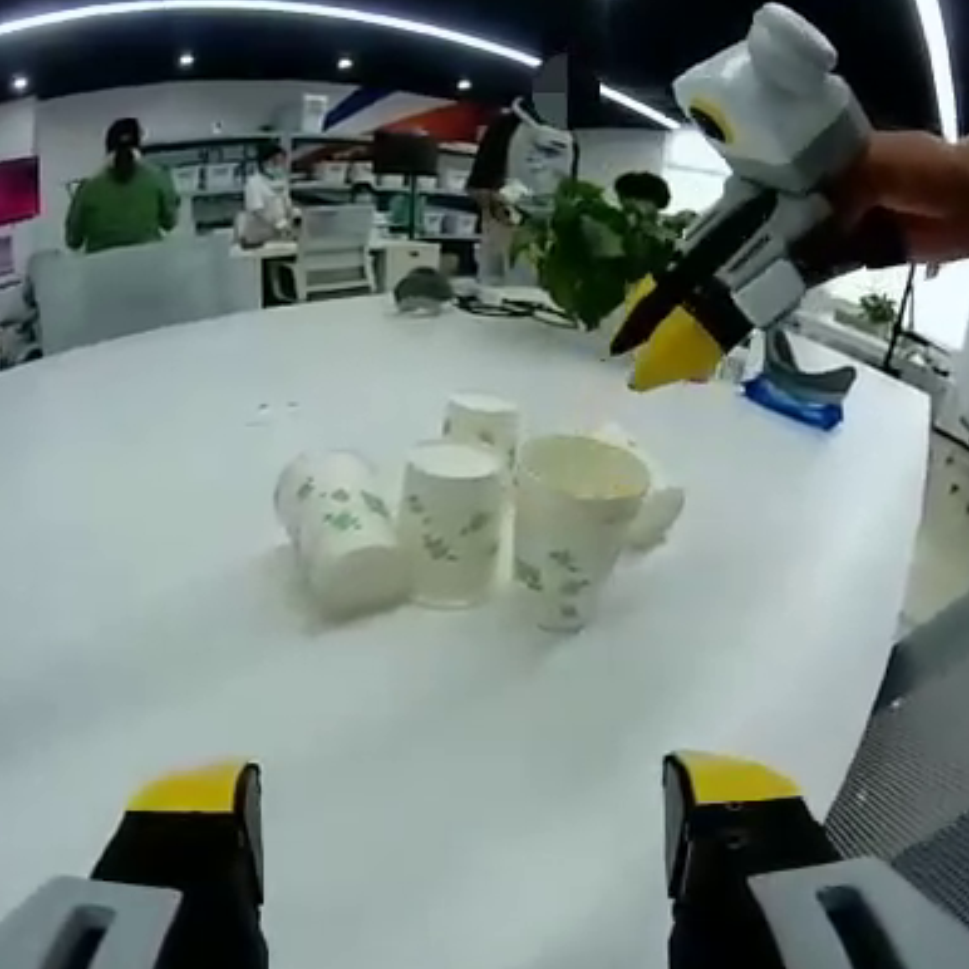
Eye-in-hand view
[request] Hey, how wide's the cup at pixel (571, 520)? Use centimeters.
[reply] 5.8 cm
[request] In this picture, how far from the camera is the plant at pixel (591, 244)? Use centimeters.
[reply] 71.7 cm
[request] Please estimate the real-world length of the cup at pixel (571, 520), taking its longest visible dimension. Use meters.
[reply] 0.114 m
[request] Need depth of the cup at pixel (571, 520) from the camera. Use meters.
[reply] 0.259 m
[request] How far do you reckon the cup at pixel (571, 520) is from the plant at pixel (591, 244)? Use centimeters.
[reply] 64.0 cm
